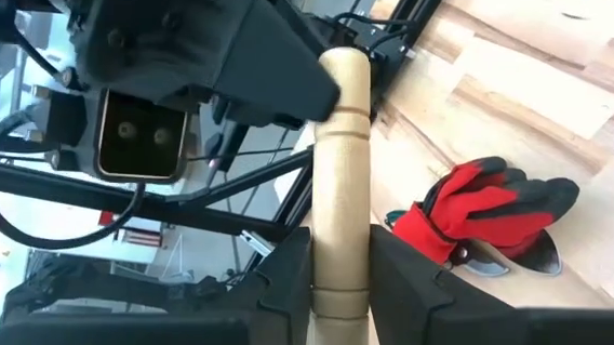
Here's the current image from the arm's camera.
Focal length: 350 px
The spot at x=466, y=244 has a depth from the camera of 14.6 in.
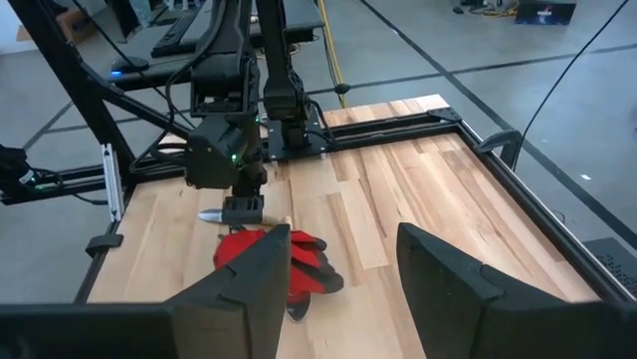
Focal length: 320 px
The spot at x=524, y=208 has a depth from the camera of 21.3 in.
